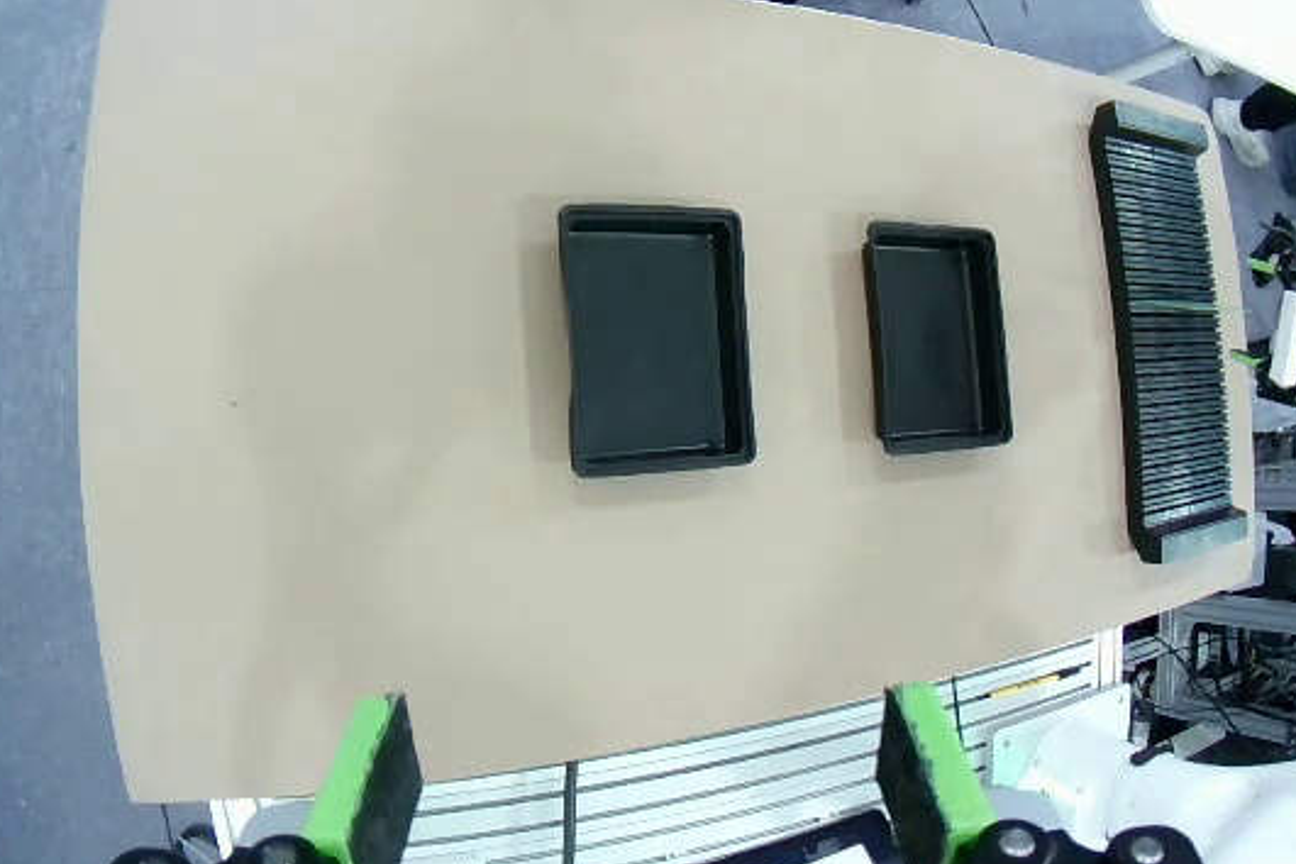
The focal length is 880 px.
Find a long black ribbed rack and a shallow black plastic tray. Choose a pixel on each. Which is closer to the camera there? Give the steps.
Long black ribbed rack: pixel (1143, 147), depth ≈ 81.9 cm
Shallow black plastic tray: pixel (650, 274), depth ≈ 64.5 cm
Comparison: 64.5 < 81.9
Closer to the camera: shallow black plastic tray
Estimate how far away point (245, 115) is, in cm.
54.4
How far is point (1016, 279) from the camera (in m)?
0.771
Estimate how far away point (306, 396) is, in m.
0.561
